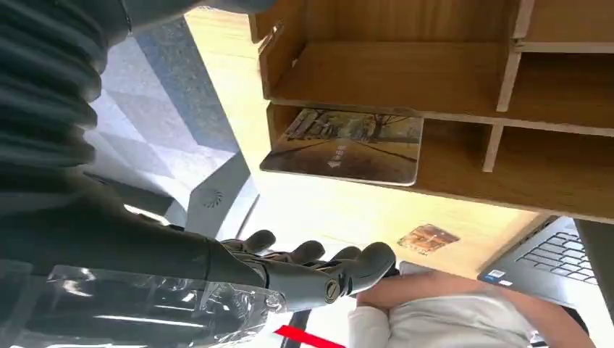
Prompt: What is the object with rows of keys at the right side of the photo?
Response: It looks like a laptop, only partly in view.

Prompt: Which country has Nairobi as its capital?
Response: Kenya

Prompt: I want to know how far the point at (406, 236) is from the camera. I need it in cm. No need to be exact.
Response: 49 centimeters

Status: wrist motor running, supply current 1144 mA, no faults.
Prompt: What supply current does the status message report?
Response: 1144 mA

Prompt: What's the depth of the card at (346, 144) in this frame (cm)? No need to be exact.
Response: 12 centimeters

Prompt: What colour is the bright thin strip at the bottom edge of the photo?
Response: The strip is bright red.

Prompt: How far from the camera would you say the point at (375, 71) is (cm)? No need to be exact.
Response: 15 centimeters

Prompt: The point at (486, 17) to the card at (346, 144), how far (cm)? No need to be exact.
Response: 9 centimeters

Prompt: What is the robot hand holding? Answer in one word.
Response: Nothing

